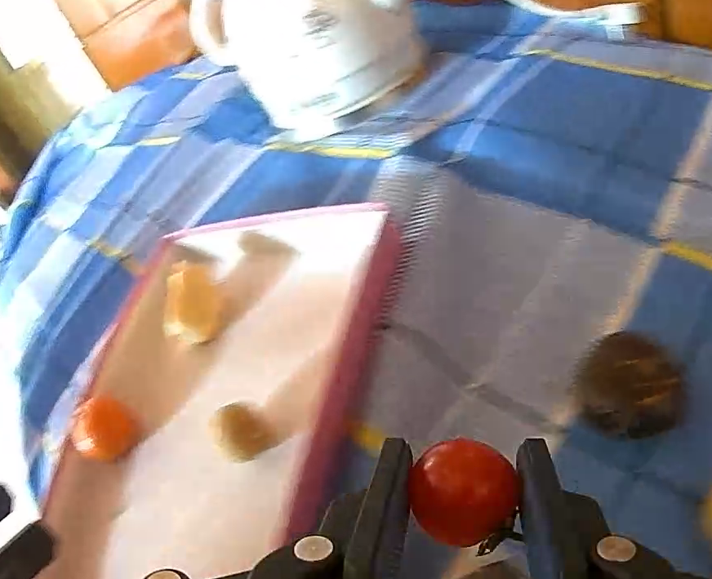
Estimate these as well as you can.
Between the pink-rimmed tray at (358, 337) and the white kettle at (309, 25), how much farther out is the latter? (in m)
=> roughly 0.108 m
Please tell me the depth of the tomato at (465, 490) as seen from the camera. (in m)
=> roughly 0.098 m
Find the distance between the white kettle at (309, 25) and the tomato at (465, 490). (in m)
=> roughly 0.337 m
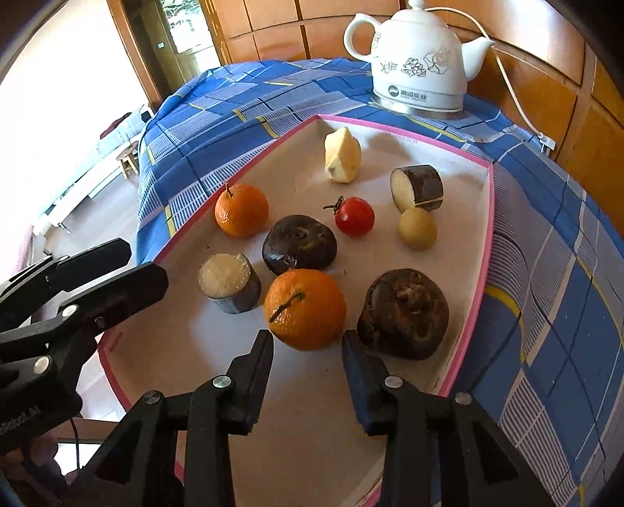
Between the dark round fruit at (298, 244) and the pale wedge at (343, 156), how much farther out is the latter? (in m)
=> roughly 0.034 m
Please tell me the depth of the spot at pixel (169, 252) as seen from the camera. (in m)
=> roughly 0.152 m
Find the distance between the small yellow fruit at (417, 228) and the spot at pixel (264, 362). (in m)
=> roughly 0.115 m
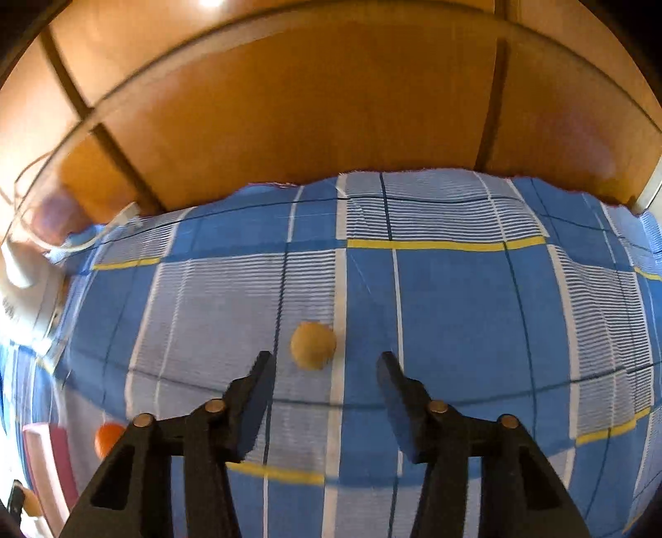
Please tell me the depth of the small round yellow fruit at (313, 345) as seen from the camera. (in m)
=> roughly 0.137 m
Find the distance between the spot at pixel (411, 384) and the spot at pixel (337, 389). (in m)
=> roughly 0.063 m
